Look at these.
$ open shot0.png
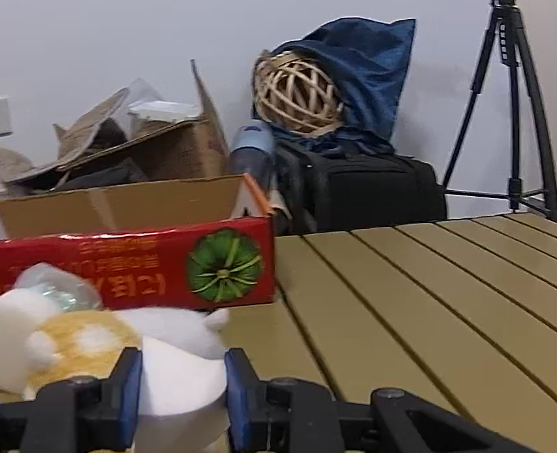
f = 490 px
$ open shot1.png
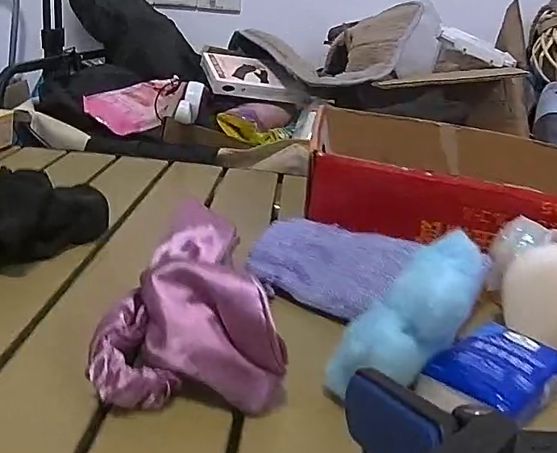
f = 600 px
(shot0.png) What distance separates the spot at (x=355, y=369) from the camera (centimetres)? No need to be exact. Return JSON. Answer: {"value_cm": 29}
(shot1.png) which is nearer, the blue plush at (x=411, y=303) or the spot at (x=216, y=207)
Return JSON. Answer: {"value": "blue plush at (x=411, y=303)"}
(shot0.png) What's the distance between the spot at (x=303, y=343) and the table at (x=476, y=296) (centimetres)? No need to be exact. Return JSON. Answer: {"value_cm": 16}
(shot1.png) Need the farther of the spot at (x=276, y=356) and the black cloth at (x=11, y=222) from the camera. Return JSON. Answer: {"value": "black cloth at (x=11, y=222)"}
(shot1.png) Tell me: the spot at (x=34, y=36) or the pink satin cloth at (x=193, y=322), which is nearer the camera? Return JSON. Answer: {"value": "pink satin cloth at (x=193, y=322)"}
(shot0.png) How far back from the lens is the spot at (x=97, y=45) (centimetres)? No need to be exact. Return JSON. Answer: {"value_cm": 103}
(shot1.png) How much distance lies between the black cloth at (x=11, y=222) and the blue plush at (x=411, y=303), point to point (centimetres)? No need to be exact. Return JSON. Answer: {"value_cm": 25}
